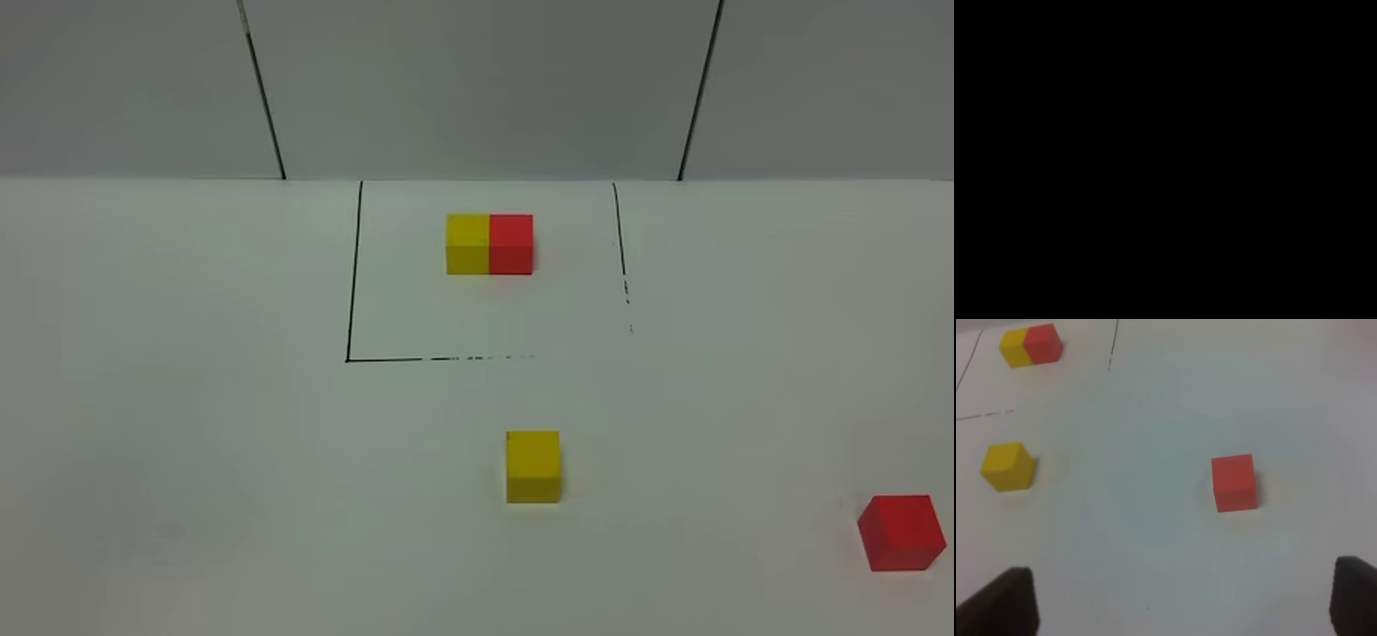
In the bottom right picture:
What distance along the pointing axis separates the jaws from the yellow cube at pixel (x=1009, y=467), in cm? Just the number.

27.1

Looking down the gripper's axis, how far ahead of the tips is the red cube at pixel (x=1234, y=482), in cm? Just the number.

21.3

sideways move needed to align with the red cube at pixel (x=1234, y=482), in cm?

right: 5.5

